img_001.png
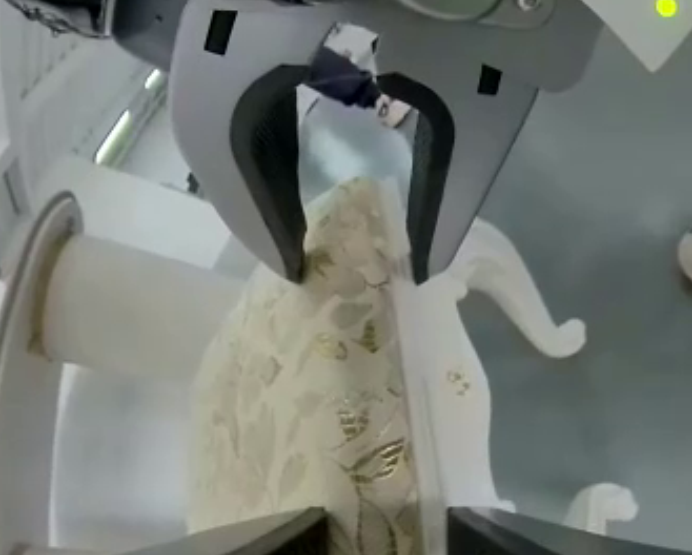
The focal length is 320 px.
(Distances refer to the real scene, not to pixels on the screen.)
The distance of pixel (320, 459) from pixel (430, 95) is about 0.124 m.
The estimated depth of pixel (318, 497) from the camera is 0.100 m.
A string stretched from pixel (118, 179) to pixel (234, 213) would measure 4.805 m.
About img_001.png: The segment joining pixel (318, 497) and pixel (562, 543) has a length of 0.084 m.
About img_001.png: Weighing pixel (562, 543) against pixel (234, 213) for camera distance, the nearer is pixel (562, 543).
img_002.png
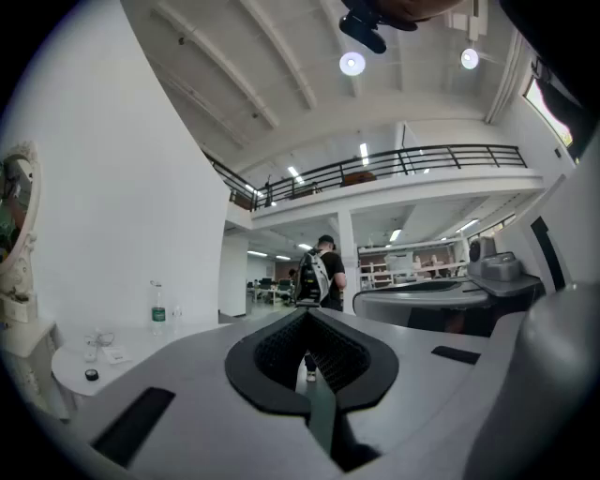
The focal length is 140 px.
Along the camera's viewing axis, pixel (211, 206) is 1.126 m out.
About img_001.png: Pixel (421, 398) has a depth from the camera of 0.112 m.
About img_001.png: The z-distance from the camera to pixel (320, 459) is 0.107 m.
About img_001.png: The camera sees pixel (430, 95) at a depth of 0.081 m.
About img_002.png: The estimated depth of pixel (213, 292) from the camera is 1.067 m.
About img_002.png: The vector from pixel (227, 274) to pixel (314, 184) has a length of 3.520 m.
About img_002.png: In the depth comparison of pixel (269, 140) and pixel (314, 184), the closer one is pixel (314, 184).
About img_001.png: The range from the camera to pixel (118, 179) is 3.749 m.
